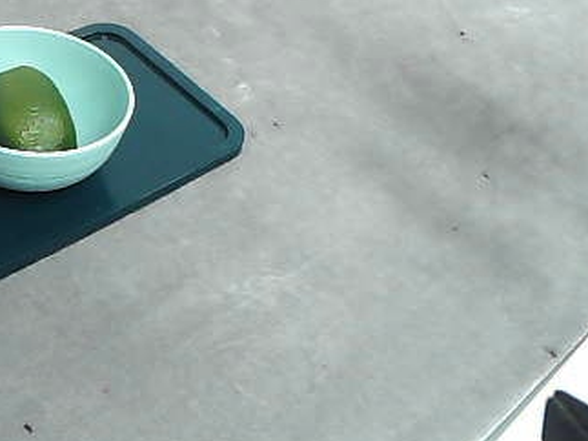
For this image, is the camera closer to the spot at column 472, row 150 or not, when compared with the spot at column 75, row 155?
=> No
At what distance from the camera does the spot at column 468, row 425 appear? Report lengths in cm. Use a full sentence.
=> The image puts the spot at column 468, row 425 at a depth of 47.2 centimeters.
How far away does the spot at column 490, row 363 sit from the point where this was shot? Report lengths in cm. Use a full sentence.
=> The depth of the spot at column 490, row 363 is 50.9 centimeters.
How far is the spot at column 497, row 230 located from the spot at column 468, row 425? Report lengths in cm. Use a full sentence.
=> The distance from the spot at column 497, row 230 to the spot at column 468, row 425 is 17.1 centimeters.
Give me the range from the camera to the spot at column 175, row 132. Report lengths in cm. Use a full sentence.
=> The image puts the spot at column 175, row 132 at a depth of 57.8 centimeters.
